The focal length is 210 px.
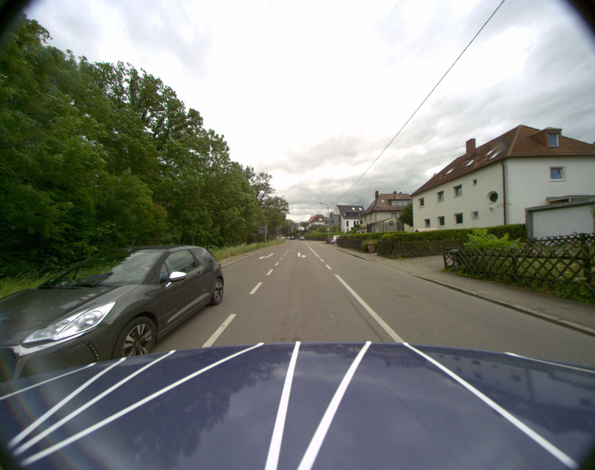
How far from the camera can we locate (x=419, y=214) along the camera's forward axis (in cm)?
2789

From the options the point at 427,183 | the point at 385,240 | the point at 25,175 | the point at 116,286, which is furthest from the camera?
the point at 427,183

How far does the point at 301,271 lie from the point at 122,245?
10.9m

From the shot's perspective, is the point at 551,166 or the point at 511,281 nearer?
the point at 511,281

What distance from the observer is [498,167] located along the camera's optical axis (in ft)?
54.8

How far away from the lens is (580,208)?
10.9 m

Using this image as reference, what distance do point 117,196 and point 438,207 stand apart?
96.6 ft

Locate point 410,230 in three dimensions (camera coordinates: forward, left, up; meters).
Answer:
(32.36, -17.34, 1.14)

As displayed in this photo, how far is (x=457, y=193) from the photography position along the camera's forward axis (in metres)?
22.7

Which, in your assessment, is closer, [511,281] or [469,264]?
[511,281]

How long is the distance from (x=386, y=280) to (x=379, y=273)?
5.32ft

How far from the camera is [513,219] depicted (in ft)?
52.1

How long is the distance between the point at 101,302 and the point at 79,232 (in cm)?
1198

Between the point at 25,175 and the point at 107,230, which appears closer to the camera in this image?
the point at 25,175

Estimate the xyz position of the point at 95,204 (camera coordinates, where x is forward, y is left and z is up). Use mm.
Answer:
(10559, 10257, 1642)

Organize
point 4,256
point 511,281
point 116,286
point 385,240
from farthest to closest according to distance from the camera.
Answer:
point 385,240
point 4,256
point 511,281
point 116,286

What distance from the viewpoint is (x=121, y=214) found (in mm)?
12248

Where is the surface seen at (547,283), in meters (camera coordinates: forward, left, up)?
(4.94, -5.87, -1.10)

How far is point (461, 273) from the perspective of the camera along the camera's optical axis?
7.68 metres

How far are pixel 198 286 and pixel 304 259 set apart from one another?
11.4 metres

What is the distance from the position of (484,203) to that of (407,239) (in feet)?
34.4

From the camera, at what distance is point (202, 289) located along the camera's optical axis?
165 inches

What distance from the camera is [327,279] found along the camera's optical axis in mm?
8004
